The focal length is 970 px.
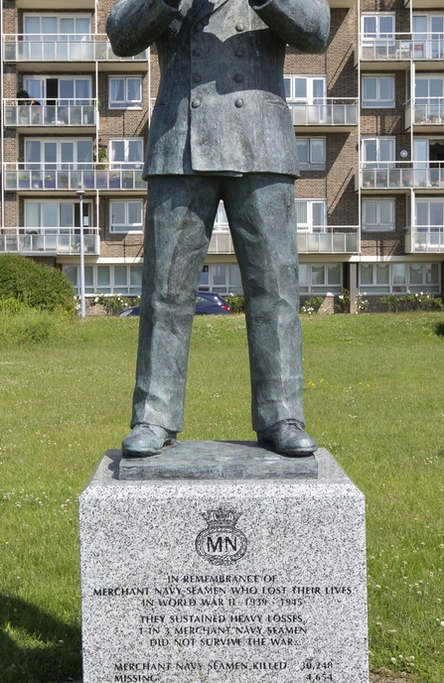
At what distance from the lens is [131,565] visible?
3881 millimetres

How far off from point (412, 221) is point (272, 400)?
40.7 meters

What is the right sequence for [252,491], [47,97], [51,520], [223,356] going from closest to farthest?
1. [252,491]
2. [51,520]
3. [223,356]
4. [47,97]

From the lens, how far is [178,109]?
4200 millimetres

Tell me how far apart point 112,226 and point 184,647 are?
1629 inches

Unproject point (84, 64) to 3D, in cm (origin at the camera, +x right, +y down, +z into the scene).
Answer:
(-628, -1271, 4375)

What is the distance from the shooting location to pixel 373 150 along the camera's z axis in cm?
4521

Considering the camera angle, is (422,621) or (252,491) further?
(422,621)

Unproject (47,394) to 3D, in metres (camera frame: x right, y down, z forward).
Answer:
(-2.76, 0.84, 15.35)

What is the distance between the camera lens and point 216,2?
13.7 feet

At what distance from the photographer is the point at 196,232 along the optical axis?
14.1 feet

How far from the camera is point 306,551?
390 centimetres

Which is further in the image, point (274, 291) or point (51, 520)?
point (51, 520)

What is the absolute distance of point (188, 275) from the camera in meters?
4.34

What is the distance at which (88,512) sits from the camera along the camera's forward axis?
3.85 m

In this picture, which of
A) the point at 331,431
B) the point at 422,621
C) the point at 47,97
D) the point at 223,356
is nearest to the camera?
the point at 422,621

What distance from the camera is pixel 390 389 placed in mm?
15680

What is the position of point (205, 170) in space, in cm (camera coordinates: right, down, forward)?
(-7, -73, 413)

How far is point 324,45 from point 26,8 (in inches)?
1697

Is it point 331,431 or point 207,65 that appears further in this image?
point 331,431

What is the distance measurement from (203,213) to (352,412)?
30.4 ft

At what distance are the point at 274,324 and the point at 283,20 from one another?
1.32 metres

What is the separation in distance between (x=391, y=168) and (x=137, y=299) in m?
13.0
